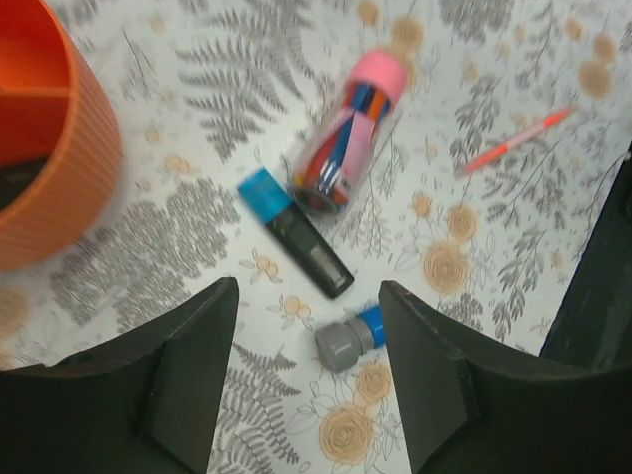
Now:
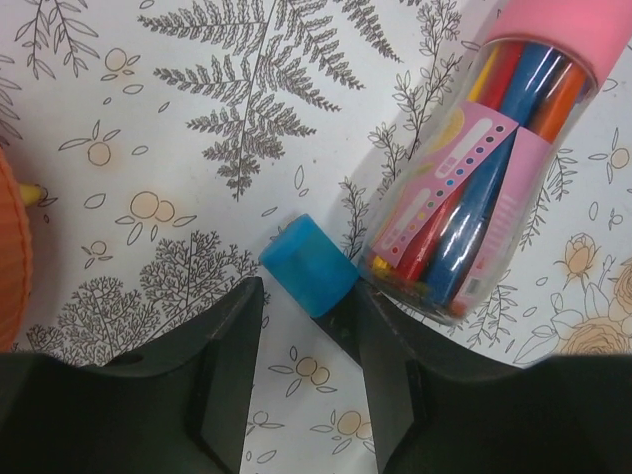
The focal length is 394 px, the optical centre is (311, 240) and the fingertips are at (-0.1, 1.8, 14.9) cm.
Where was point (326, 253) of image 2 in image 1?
[272, 187]
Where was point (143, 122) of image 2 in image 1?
[176, 122]
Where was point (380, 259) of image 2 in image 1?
[297, 174]
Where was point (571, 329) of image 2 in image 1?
[427, 249]
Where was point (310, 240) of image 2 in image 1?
[263, 179]
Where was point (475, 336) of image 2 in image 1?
[367, 250]
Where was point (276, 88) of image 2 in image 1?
[244, 110]
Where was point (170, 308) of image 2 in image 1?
[182, 221]
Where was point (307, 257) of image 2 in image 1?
[262, 188]
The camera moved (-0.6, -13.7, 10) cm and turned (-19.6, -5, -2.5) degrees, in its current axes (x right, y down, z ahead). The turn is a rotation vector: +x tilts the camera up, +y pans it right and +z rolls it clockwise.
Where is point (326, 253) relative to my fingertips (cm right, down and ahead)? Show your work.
Match in image 1: (272, 187)
Lens distortion: small
With the camera's turn undone = (272, 187) rotated by (19.6, 5, 2.5) degrees = (310, 36)
Parallax in y = 36 - 253 = -217 px
Pixels from centre = 36 - 240 = -204 px
Depth = (focal length * move down - pixels from centre * move ahead) / parallax = (394 * (-13.7) - (-204) * 10) / (-217) = (-5397.8 - (-2040)) / (-217) = -3357.8 / (-217) = 15.5 cm
Right of the camera = (x - centre x) * depth / focal length = (326 - 311) * 15.5 / 394 = 0.6 cm
Down from the camera = (y - centre y) * depth / focal length = (253 - 240) * 15.5 / 394 = 0.5 cm
From the fingertips = (right, down, depth) - fingertips = (0.6, 0.5, 15.5) - (-0.1, 1.8, 14.9) = (0.7, -1.3, 0.6) cm
Is that point where the fingertips would close? maybe
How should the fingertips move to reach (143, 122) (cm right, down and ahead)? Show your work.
Match in image 1: (176, 122)
Lens distortion: small
With the camera's turn undone = (176, 122) rotated by (19.6, 5, 2.5) degrees = (202, -49)
Parallax in y = -49 - 122 = -171 px
Pixels from centre = -49 - 240 = -289 px
Depth = (focal length * move down - pixels from centre * move ahead) / parallax = (394 * (-13.7) - (-289) * 10) / (-171) = (-5397.8 - (-2890)) / (-171) = -2507.8 / (-171) = 14.7 cm
Right of the camera = (x - centre x) * depth / focal length = (143 - 311) * 14.7 / 394 = -6.3 cm
Down from the camera = (y - centre y) * depth / focal length = (122 - 240) * 14.7 / 394 = -4.4 cm
From the fingertips = (right, down, depth) - fingertips = (-6.3, -4.4, 14.7) - (-0.1, 1.8, 14.9) = (-6.2, -6.2, -0.2) cm
Is that point where the fingertips would close? no
